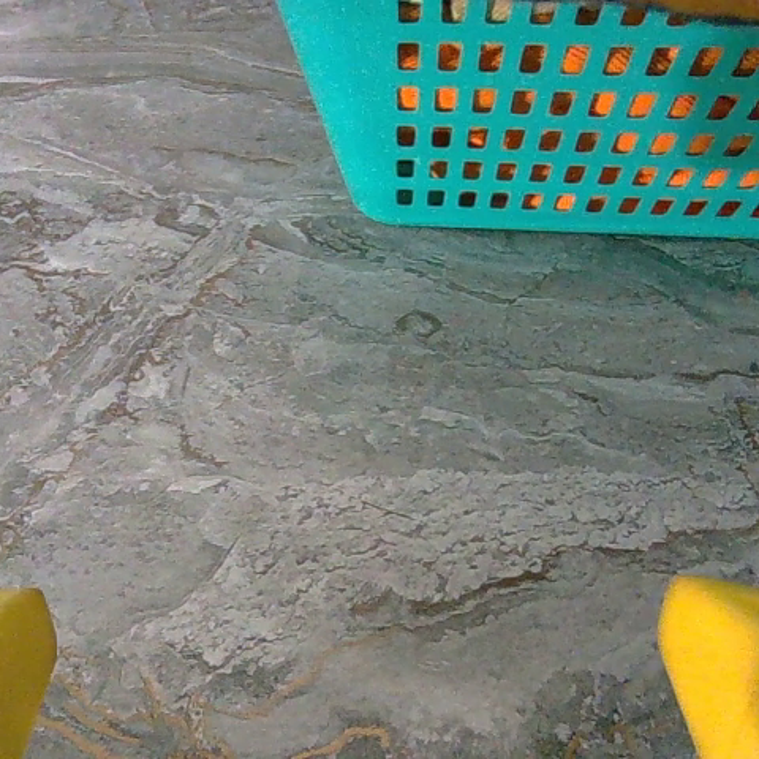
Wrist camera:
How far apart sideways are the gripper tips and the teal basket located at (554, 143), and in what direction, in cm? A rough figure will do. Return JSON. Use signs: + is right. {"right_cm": 6}
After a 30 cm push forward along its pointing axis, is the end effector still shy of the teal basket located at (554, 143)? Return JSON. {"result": false}
